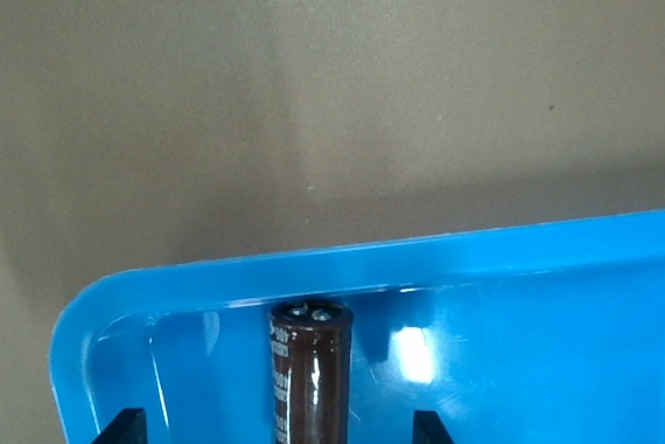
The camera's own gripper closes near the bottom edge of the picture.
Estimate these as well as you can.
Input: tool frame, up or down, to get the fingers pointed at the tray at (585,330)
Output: up
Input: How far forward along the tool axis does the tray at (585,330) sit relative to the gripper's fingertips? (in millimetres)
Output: about 15mm
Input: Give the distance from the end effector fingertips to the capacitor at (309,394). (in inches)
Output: about 0.9in
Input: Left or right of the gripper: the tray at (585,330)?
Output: right
